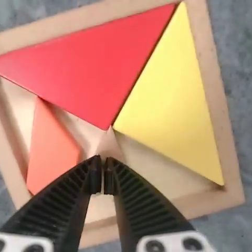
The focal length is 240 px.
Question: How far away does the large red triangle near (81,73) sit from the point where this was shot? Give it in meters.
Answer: Looks like 0.119 m.

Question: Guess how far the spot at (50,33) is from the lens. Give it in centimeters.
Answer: Approximately 11.5 cm.

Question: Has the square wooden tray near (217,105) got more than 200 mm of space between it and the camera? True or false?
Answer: False.

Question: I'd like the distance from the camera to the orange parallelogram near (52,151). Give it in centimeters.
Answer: I'd estimate 12.6 cm.

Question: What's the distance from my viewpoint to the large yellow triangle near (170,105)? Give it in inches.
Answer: 5.0 in from the camera.

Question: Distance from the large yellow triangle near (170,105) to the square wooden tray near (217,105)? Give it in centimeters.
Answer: About 2.5 cm apart.

